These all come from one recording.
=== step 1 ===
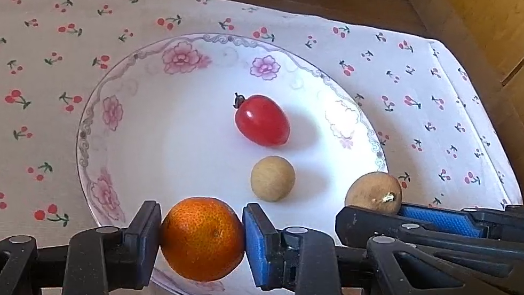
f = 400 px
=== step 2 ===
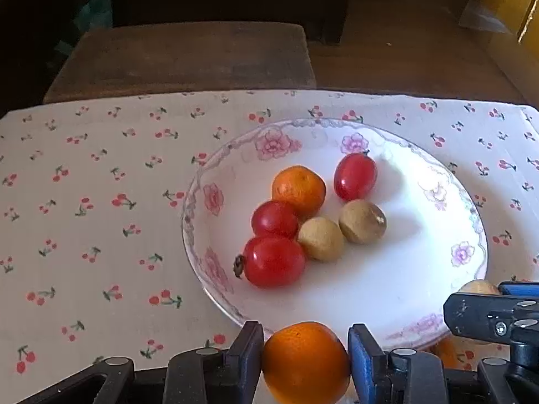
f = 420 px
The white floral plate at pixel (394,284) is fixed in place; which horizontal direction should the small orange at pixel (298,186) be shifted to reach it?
right
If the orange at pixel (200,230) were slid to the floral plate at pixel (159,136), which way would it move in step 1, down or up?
up
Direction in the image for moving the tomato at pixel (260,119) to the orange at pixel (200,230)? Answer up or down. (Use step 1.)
down
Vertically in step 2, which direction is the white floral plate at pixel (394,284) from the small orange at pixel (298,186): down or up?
down
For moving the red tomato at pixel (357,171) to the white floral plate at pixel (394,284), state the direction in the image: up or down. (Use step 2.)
down
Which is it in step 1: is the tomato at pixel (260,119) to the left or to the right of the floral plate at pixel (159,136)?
right
